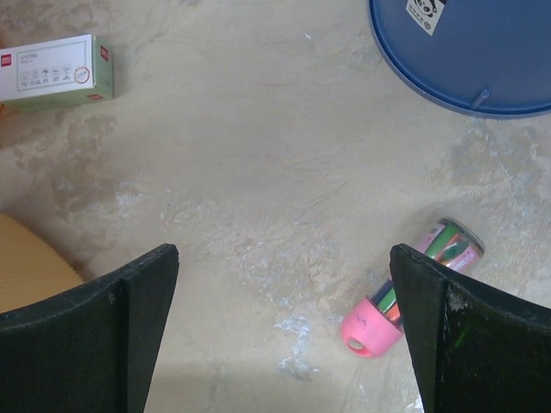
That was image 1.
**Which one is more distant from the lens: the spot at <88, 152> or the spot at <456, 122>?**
The spot at <88, 152>.

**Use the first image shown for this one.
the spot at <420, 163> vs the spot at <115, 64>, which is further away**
The spot at <115, 64>.

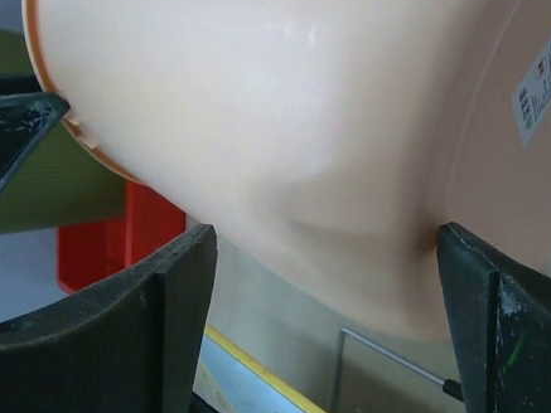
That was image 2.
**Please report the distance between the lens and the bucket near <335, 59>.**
12.6 cm.

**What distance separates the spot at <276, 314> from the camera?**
49.7 cm.

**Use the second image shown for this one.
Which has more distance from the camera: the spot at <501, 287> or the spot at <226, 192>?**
The spot at <226, 192>.

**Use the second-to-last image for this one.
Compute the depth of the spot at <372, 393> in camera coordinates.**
30.8 cm.

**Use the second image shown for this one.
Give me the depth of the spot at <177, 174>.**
20.2 cm.

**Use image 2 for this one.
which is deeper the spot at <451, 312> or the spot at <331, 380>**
The spot at <331, 380>.

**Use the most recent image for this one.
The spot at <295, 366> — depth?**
47.8 cm.

